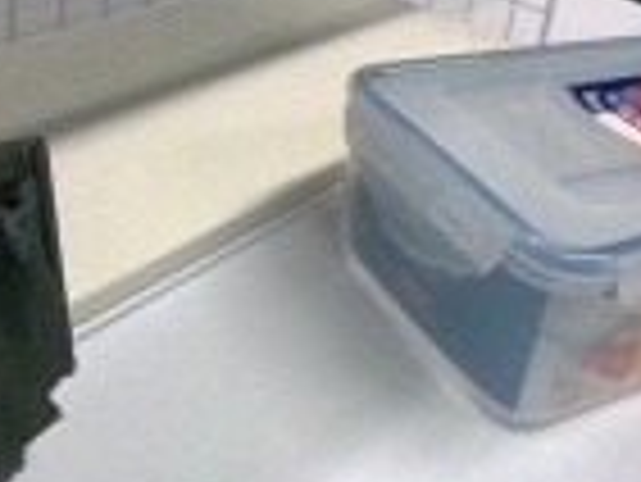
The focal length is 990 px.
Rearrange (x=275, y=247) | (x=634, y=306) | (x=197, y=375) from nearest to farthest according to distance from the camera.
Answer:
(x=634, y=306) → (x=197, y=375) → (x=275, y=247)

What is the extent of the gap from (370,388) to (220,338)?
0.05 metres

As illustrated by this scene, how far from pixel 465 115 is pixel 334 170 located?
91 millimetres

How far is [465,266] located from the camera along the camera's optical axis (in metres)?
0.28

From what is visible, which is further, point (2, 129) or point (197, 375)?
point (2, 129)

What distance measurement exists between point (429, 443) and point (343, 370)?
0.04m

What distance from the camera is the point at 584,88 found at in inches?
13.34

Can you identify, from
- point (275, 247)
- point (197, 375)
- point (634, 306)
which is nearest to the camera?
point (634, 306)

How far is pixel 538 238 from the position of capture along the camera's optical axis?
0.26m

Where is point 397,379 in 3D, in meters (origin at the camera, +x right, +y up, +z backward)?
(0.025, -0.042, -0.309)

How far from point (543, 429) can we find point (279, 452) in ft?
0.26

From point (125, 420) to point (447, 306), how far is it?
3.85 inches

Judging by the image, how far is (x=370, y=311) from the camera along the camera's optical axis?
335 millimetres

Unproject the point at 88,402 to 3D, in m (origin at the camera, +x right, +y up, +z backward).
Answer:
(-0.062, -0.044, -0.288)

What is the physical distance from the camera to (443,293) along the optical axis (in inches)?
11.94

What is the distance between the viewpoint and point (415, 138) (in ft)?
0.97

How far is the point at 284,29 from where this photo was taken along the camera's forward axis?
0.48 metres

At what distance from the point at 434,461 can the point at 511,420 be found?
0.093 ft

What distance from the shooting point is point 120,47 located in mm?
447

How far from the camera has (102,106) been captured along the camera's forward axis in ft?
1.31

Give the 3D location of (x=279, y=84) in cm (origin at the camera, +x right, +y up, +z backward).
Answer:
(-1.7, 6.9, -43.7)

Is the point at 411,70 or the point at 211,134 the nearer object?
the point at 411,70
